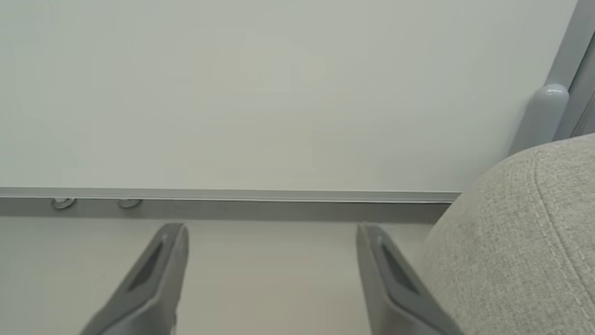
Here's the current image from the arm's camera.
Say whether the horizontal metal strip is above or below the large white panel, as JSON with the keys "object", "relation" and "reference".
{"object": "horizontal metal strip", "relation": "below", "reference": "large white panel"}
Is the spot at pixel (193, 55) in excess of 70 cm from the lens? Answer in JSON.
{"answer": false}
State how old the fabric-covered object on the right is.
The photo doesn't show how old the fabric-covered object is, so I can't tell.
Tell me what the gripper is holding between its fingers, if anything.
The gripper isn't holding anything between its fingers.
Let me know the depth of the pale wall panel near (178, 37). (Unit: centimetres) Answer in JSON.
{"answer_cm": 45.2}
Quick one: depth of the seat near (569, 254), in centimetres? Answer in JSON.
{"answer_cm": 18.6}
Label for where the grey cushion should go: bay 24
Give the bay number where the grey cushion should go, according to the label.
The label says the grey cushion should go in bay 24.
